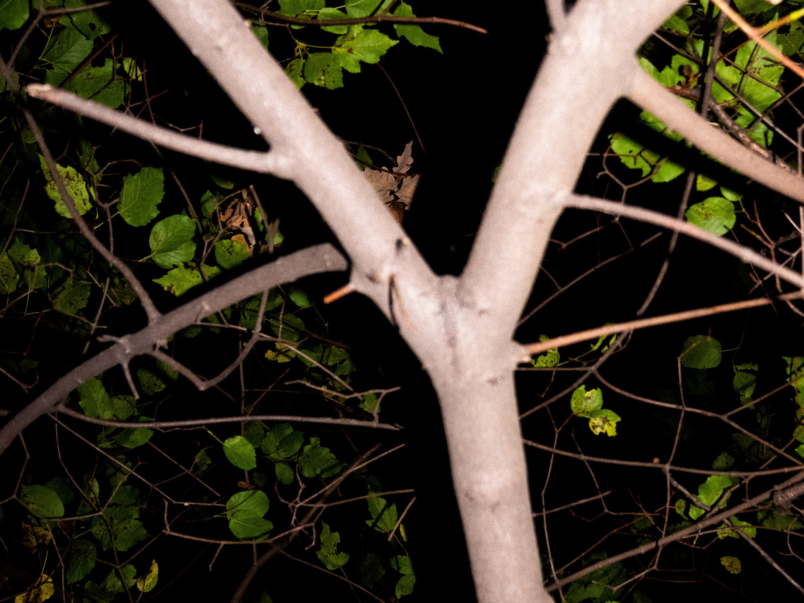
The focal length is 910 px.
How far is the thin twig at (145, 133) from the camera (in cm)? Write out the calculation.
Edges: (28, 93), (289, 171)
Physical span ≈ 24.1 cm
Apparent span = √((289 - 28)² + (171 - 93)²) = 272 px
Depth = focal length · physical span / apparent span = 910 · 24.1 / 272 = 80.6 cm
